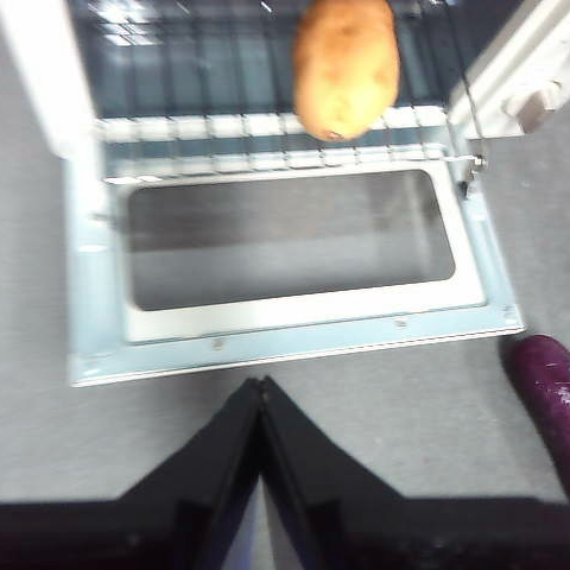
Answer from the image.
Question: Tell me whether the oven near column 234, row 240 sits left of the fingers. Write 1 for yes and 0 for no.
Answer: 1

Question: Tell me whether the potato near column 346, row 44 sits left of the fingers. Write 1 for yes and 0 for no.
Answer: 0

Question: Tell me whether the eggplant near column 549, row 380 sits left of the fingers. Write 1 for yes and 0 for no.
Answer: 0

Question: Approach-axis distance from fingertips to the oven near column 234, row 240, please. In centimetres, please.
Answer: Still 28.7 centimetres.

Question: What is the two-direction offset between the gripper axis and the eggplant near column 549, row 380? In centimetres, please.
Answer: The gripper should go 19.6 centimetres right and 11.8 centimetres down.

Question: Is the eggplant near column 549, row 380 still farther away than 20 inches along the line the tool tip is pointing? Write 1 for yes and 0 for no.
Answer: 0

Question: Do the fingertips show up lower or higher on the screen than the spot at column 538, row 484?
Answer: The fingertips are higher in the image.

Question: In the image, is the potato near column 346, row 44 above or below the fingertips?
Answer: The potato near column 346, row 44 appears above the fingertips in the image.

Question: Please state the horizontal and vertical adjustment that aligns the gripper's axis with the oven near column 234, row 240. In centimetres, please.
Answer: The alignment correction needed for the oven near column 234, row 240 in the gripper's own frame is 1.9 centimetres left and 3.9 centimetres down.

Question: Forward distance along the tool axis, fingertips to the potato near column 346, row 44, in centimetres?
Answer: Estimated 22.8 centimetres.

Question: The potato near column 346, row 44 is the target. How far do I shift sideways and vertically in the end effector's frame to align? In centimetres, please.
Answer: In the gripper's frame, pointing the fingers straight at the potato near column 346, row 44 calls for a shift of 4.8 centimetres right and 9.2 centimetres up.

